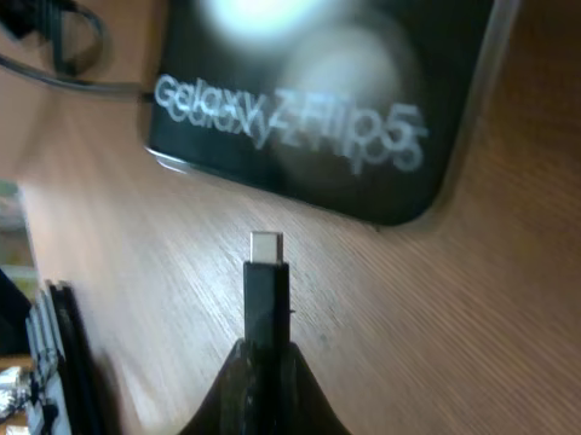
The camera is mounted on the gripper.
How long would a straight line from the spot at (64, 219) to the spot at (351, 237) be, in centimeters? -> That's roughly 39.3 centimeters.
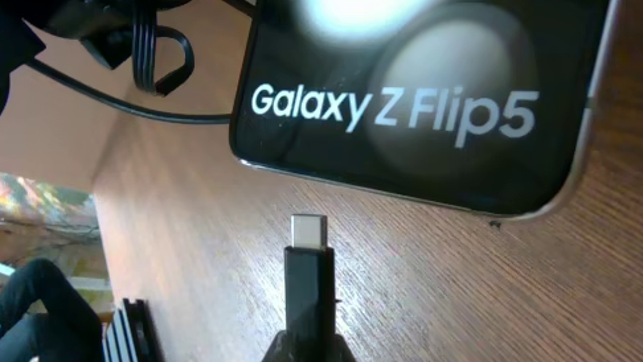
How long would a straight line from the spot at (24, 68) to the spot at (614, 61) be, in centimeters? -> That's roughly 67.0 centimeters.
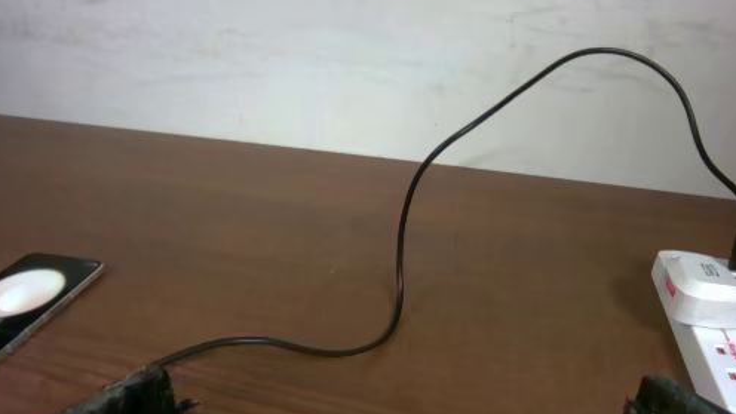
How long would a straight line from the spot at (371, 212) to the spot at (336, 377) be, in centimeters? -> That's roughly 22.7 centimeters.
